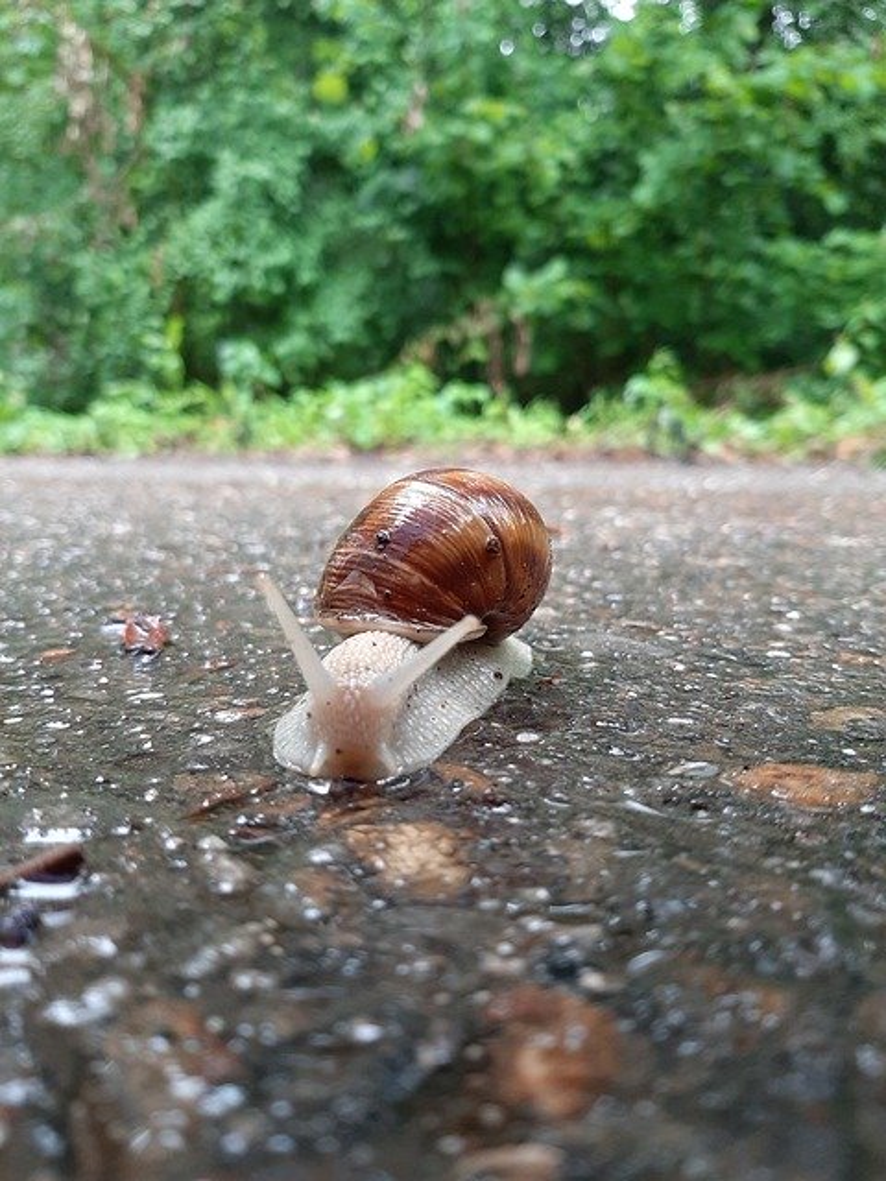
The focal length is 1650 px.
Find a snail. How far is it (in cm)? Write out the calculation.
Position in the image: (414, 624)
Endpoints: (314, 775), (502, 480)
Size in the image = sqrt((502 - 314)^2 + (775 - 480)^2) = 350 px
True size ≈ 5.7 cm
Distance from the camera = focal length * true size / size in the image = 1650 * 5.7 / 350 = 26.9 cm
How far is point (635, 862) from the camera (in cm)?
19.9
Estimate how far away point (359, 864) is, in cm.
19.9
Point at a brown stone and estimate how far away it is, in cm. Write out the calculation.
Position in the image: (805, 785)
Endpoints: (728, 777), (875, 788)
Size in the image = sqrt((875 - 728)^2 + (788 - 777)^2) = 147 px
True size ≈ 2.0 cm
Distance from the camera = focal length * true size / size in the image = 1650 * 2.0 / 147 = 22.4 cm
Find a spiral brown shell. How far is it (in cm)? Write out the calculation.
Position in the image: (438, 558)
Endpoints: (318, 587), (547, 534)
Size in the image = sqrt((547 - 318)^2 + (587 - 534)^2) = 235 px
True size ≈ 3.9 cm
Distance from the camera = focal length * true size / size in the image = 1650 * 3.9 / 235 = 27.4 cm
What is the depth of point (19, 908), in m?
0.19
